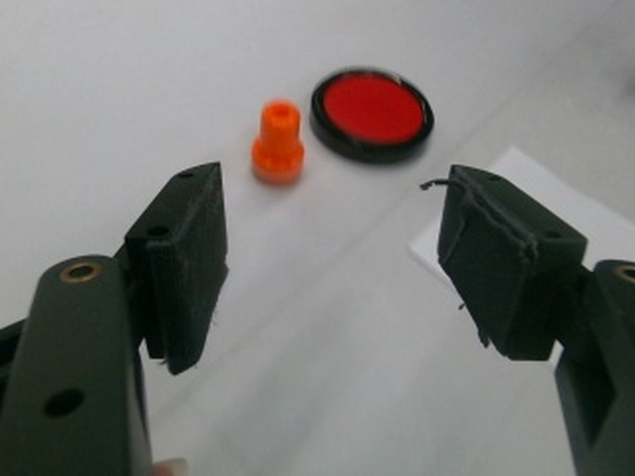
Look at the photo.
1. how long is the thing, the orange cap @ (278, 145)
39 millimeters
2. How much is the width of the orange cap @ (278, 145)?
22 millimeters
